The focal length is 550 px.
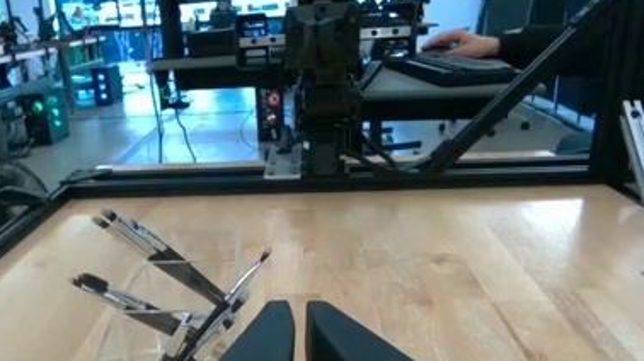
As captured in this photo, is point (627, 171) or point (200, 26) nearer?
point (627, 171)

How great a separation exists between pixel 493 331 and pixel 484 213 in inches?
10.15

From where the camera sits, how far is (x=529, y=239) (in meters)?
0.607

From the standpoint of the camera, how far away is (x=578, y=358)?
405 millimetres

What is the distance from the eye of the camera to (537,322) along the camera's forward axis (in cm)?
45.2

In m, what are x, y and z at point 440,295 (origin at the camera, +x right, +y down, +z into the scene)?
(0.101, 0.101, 0.494)

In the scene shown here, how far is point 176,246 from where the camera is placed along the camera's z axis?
603 mm

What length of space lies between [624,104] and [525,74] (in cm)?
12.2

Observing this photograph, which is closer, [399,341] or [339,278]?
[399,341]

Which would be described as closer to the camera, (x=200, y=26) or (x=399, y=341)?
(x=399, y=341)

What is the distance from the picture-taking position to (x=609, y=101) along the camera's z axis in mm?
754

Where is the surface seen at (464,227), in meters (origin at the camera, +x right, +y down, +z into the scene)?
(0.155, 0.053, 0.640)

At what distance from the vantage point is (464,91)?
1096mm

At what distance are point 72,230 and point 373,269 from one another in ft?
1.256

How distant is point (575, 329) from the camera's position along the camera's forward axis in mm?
442

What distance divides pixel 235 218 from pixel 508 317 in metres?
0.346

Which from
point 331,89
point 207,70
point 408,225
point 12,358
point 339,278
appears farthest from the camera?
point 207,70

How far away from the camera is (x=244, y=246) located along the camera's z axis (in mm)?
601

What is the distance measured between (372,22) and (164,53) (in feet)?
2.407

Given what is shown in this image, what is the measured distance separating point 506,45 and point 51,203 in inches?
38.09

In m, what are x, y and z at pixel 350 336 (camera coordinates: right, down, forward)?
(0.004, 0.024, 0.086)

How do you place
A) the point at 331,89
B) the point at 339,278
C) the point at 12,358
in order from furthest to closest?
the point at 331,89
the point at 339,278
the point at 12,358

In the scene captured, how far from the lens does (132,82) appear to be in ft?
14.830
